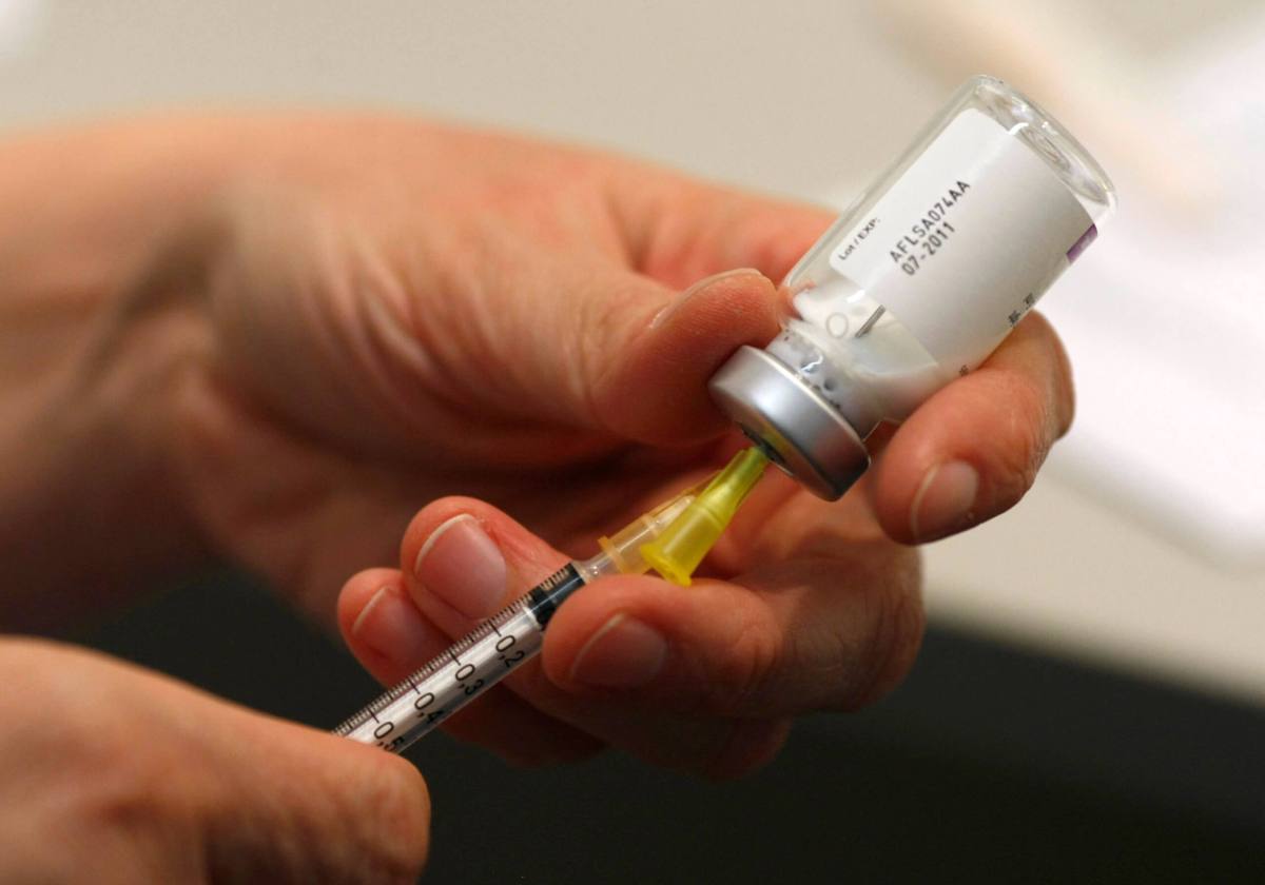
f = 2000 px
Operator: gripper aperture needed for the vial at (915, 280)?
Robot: 1.7 cm
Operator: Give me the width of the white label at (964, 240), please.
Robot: 1.8 cm
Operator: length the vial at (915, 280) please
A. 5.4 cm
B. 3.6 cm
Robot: B. 3.6 cm
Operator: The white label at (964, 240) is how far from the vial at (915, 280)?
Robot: 0.5 cm
